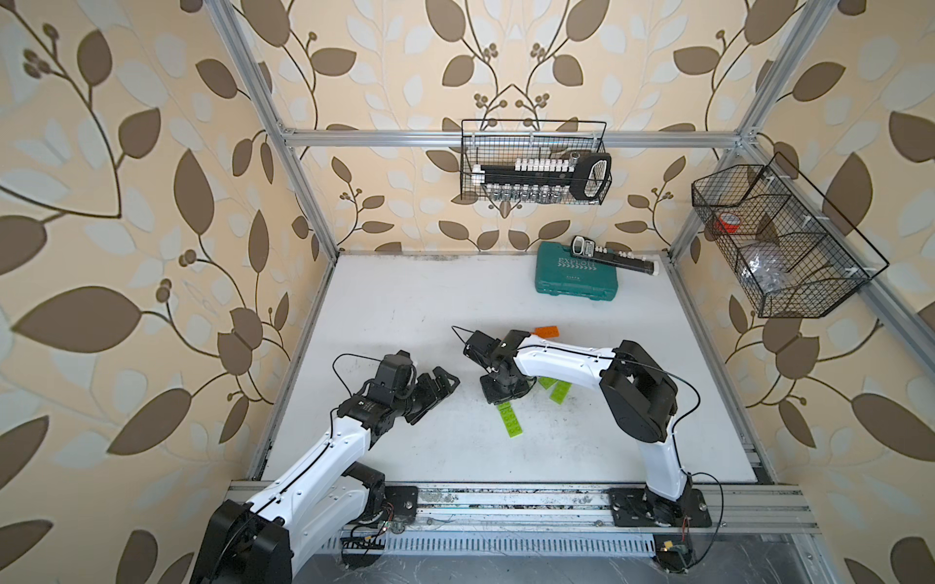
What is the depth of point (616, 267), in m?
1.126
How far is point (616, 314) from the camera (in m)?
1.084
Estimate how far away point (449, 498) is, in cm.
76.9
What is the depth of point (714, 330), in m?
1.076
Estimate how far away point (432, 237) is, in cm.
121.0
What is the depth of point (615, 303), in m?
1.091
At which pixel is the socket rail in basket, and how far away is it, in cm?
(585, 176), 84.9 cm
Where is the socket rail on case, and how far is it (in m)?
(584, 247), 1.151 m
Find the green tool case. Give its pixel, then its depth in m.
(560, 272), 1.120 m
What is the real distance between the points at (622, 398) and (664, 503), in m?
0.318
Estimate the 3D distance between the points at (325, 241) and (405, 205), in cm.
32.4
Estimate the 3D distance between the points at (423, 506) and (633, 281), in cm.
85.7
